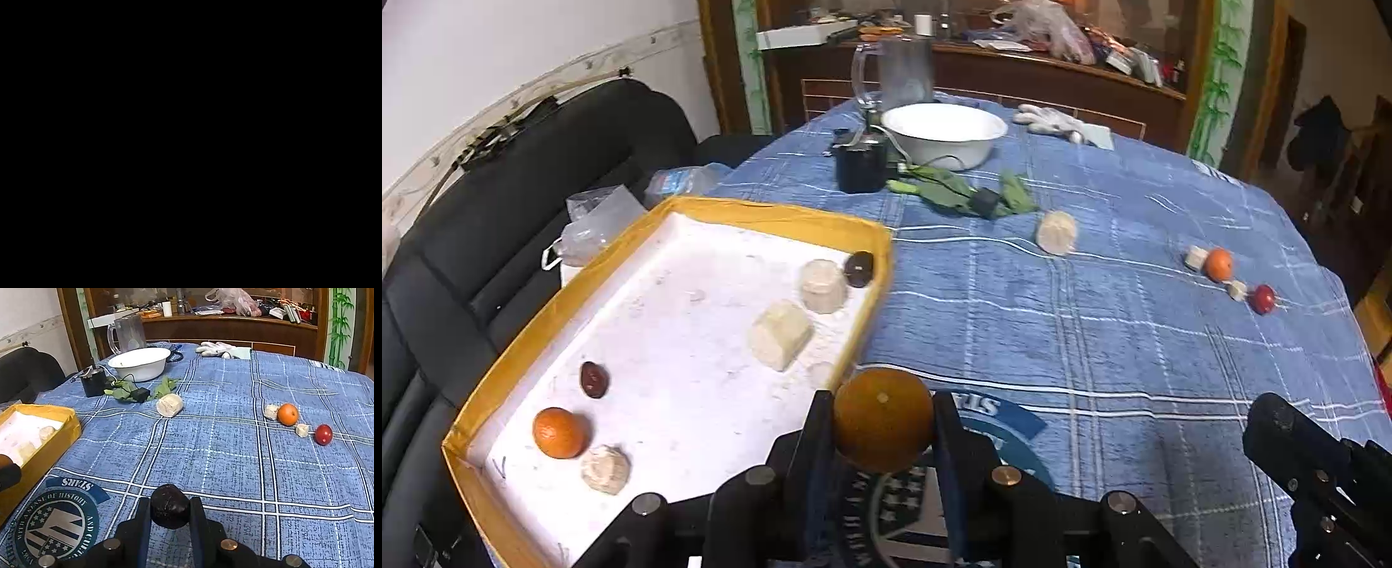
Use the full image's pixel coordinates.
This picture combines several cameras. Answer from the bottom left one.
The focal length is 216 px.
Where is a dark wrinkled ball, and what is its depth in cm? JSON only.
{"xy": [169, 506], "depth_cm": 11.1}
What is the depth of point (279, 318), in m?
0.725
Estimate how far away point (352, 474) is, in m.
0.210
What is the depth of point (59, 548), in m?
0.193
